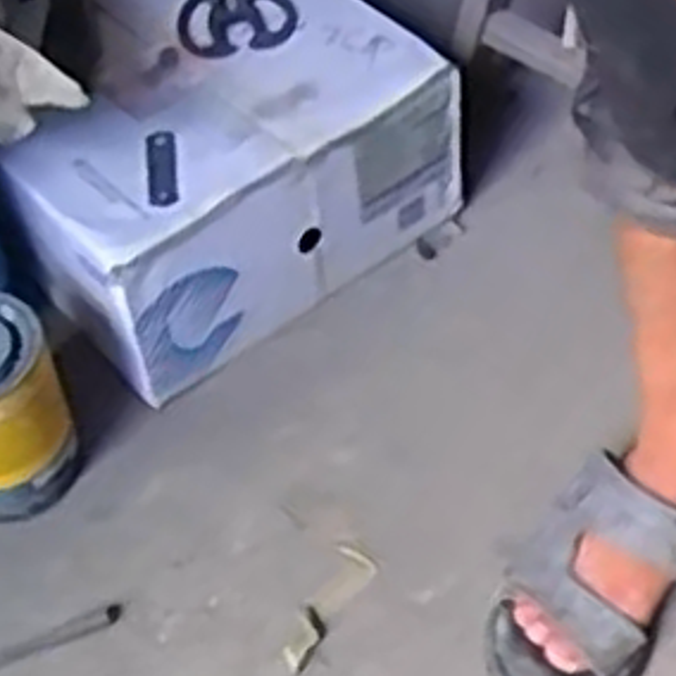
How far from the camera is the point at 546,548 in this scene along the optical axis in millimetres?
982

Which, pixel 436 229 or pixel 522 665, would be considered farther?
pixel 436 229

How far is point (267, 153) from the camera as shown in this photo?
3.603 feet

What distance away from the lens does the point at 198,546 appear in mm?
1059

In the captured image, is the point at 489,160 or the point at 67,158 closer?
the point at 67,158

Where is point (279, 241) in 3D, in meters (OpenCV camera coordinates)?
(-0.046, -0.076, 1.135)

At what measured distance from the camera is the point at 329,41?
3.900 ft

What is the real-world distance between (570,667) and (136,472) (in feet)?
1.177

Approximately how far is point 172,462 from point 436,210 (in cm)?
32.3

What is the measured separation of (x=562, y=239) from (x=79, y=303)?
40.9 cm

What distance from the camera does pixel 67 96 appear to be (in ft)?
3.131

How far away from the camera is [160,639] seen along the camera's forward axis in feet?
3.365

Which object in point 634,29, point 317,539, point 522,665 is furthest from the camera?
point 317,539

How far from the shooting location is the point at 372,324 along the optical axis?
1.190 m

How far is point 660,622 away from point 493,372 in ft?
0.803

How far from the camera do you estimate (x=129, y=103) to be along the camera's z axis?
1.155 m

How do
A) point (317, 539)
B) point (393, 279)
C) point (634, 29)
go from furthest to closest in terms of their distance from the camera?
point (393, 279) > point (317, 539) > point (634, 29)

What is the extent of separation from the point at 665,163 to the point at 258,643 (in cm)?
47.8

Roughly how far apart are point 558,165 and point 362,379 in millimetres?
258

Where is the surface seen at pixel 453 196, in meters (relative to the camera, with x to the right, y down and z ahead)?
(0.100, -0.123, 1.259)

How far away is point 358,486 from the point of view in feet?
3.591

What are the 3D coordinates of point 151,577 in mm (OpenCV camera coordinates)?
(-133, 170, 1046)
